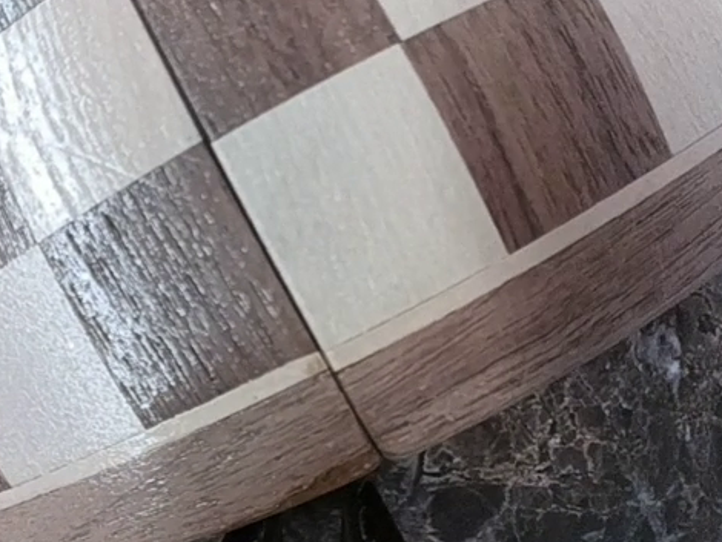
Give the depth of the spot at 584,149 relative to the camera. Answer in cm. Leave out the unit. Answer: 6.6
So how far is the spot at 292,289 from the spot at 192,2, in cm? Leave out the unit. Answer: 4.0
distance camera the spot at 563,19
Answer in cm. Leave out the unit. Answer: 6.3
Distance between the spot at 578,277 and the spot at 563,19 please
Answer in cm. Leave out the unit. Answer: 3.5
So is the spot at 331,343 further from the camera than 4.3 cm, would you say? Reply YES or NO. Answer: YES
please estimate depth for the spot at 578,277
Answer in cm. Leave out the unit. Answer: 6.9
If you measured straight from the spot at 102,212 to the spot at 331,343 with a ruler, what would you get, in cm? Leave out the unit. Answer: 3.5
